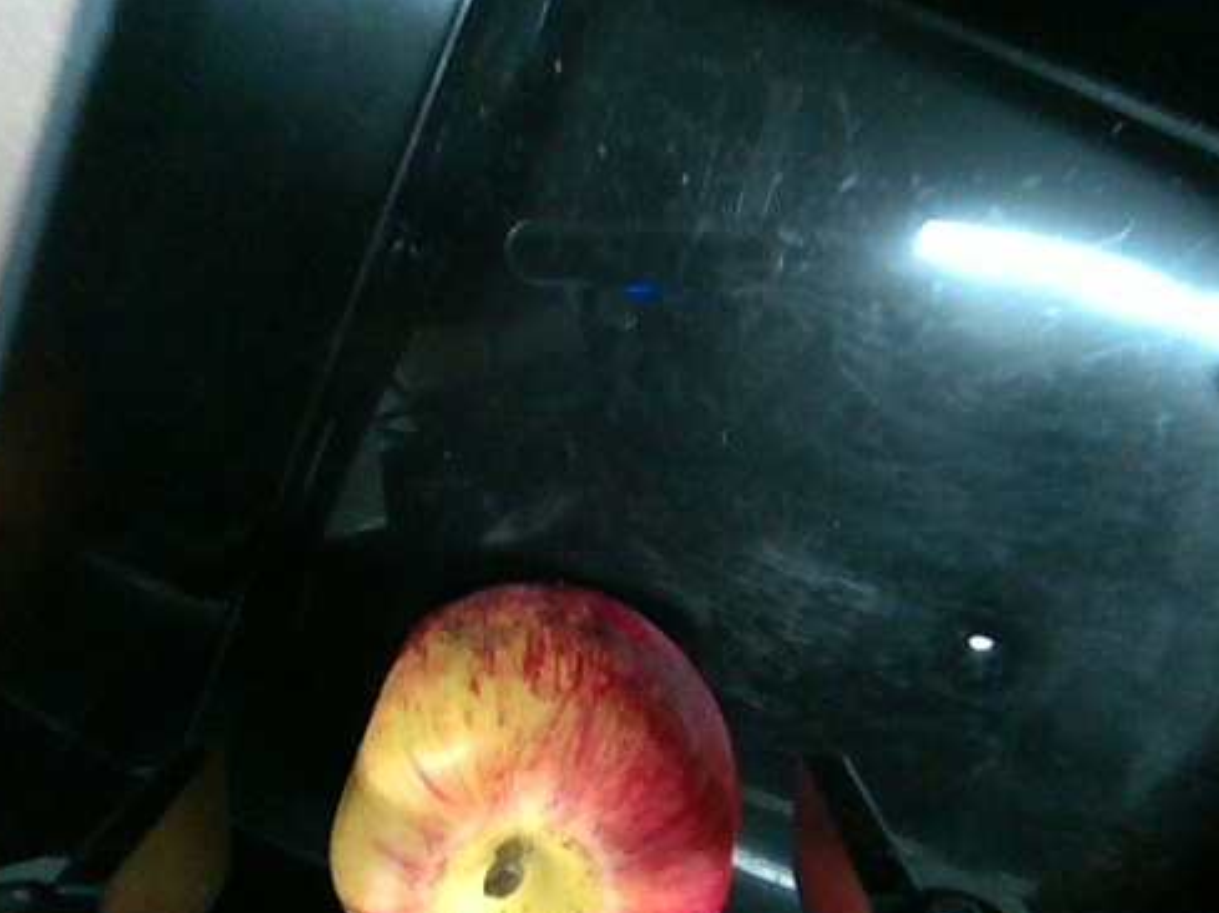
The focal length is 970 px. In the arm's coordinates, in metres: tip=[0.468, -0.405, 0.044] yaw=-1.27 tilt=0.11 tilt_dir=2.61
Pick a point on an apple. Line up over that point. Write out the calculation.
Apple: pixel (542, 806)
Going straight down, the gripper lands at: (510, 807)
Offset right in the image ≈ 0.007 m
Offset up in the image ≈ 0.010 m
Image right, in the arm's axes = (cos(yaw), sin(yaw)) = (cos(-1.27), sin(-1.27)) = (0.296, -0.955)
Image up, in the arm's axes = (-sin(yaw), cos(yaw)) = (0.955, 0.296)
Move = offset right × image right + offset up × image up = 0.007 × (0.296, -0.955) + 0.010 × (0.955, 0.296) = (0.012, -0.004) m
Target = tip + move = (0.468, -0.405) + (0.012, -0.004) = (0.480, -0.409) m
Length of the move = √(0.012² + (-0.004)²) = 0.013 m
Lined up to begin with (within 0.02 m)? 0.013 < 0.02, so yes
